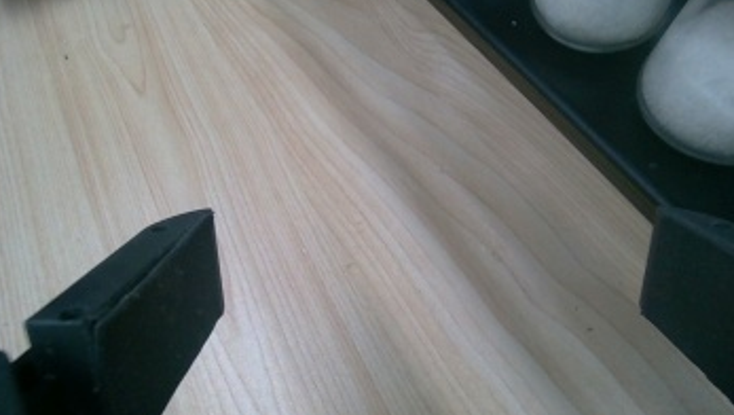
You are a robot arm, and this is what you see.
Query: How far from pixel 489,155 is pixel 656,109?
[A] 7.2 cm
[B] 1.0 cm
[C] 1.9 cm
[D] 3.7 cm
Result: [A]
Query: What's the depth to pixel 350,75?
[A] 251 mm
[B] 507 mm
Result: [A]
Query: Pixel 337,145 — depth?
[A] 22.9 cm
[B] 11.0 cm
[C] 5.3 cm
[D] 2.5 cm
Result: [A]
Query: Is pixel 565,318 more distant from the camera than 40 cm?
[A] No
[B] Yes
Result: [A]
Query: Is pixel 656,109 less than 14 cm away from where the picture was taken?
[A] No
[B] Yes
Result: [A]
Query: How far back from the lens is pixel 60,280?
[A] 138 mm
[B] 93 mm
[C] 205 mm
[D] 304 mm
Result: [C]
